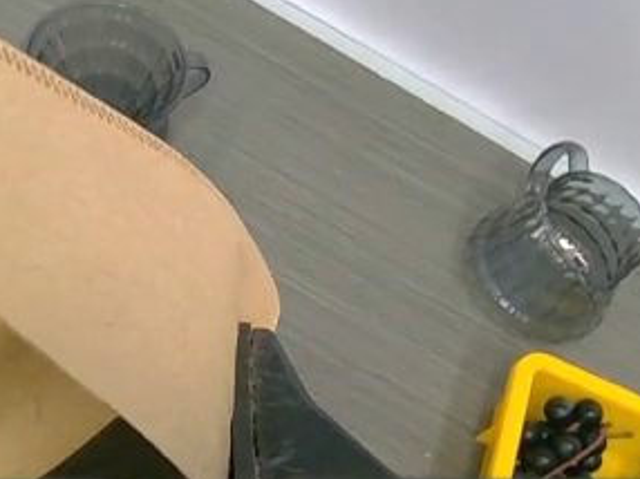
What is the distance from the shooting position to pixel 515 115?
0.734 metres

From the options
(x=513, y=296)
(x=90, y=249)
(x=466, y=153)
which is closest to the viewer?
(x=90, y=249)

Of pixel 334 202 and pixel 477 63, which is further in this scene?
pixel 477 63

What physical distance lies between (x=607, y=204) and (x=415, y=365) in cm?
16.8

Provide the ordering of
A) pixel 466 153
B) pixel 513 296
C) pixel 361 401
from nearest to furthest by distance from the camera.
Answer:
1. pixel 361 401
2. pixel 513 296
3. pixel 466 153

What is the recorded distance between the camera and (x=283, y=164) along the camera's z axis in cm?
65.4

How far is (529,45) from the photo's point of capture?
0.683 metres

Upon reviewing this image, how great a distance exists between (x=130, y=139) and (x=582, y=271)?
0.496 m

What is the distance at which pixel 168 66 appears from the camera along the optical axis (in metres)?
0.578

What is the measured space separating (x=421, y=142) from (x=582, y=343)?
19.5 cm

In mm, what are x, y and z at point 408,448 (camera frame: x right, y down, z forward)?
(56, 136, 575)

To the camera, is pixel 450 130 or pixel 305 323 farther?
pixel 450 130

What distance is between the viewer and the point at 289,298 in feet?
1.975

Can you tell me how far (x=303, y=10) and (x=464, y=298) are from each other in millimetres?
278

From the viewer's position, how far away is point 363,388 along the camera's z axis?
586 millimetres

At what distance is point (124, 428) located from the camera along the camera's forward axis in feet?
0.310

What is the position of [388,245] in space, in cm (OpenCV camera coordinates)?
(4.9, 0.4, 64.6)

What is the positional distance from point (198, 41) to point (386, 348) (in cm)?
28.2

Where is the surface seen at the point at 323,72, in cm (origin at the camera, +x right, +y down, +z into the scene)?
(0.2, -13.4, 70.7)

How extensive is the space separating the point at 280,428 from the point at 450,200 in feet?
1.956

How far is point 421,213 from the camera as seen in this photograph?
0.668 meters

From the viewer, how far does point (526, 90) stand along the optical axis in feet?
2.339

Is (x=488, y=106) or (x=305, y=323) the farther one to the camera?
(x=488, y=106)
